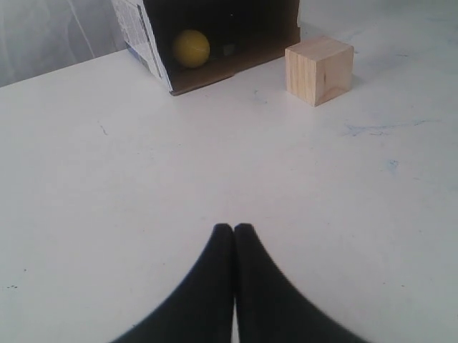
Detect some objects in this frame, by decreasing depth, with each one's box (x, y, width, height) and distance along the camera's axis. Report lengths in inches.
cardboard box: [112, 0, 188, 95]; 26.1 in
yellow ball: [173, 30, 37, 38]; 20.9 in
wooden block: [286, 36, 68, 70]; 16.6 in

